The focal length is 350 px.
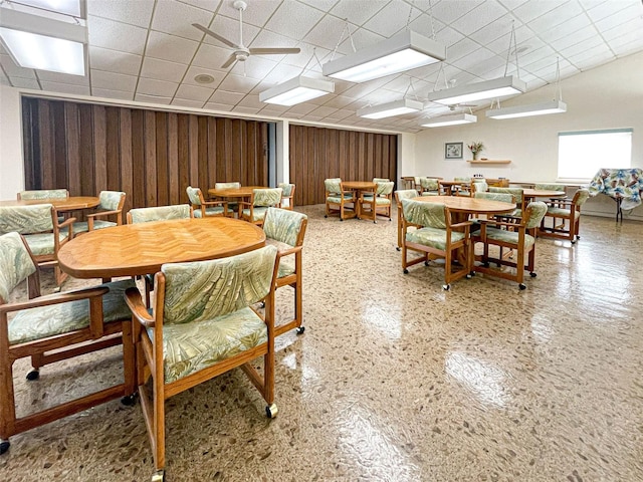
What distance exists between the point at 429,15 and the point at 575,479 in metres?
5.30

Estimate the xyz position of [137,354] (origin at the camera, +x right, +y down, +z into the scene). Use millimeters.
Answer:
(-922, 570, 1758)

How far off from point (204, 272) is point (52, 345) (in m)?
0.89

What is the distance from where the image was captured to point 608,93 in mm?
7812

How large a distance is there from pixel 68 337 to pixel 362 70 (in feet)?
12.8

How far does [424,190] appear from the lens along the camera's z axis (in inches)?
349

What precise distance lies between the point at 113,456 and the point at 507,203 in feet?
14.1

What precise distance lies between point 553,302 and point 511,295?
0.32 m

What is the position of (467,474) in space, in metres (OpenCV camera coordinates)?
(0.58, 0.93, 1.40)

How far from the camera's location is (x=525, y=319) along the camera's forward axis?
9.11 ft

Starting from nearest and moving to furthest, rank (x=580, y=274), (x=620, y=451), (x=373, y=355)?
(x=620, y=451) < (x=373, y=355) < (x=580, y=274)

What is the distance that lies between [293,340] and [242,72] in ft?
16.0

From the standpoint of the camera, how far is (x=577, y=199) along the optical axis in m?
5.17

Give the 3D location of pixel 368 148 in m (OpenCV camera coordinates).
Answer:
(1.47, -2.93, 11.09)

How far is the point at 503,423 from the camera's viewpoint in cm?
167

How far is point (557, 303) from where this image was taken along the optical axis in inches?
122

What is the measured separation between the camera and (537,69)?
7.51m

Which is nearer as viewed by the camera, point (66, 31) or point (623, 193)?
point (66, 31)

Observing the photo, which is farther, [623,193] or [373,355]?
[623,193]

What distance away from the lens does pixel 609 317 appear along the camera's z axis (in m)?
2.80

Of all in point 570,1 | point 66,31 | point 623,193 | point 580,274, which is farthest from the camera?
point 623,193

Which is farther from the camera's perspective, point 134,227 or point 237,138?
point 237,138

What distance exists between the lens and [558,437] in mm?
1585
